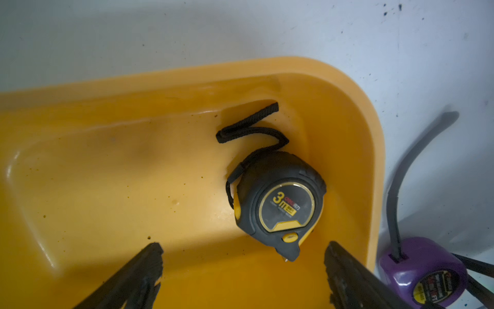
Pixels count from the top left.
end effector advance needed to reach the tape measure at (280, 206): 0.026 m
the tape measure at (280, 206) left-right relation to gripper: right
